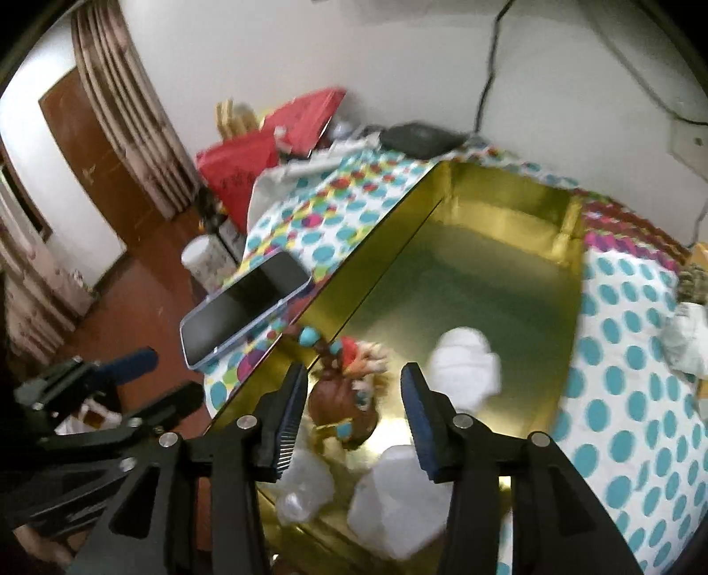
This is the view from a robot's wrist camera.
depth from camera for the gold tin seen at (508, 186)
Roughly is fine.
9 inches

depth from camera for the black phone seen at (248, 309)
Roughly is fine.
10 inches

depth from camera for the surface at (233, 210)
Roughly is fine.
18 inches

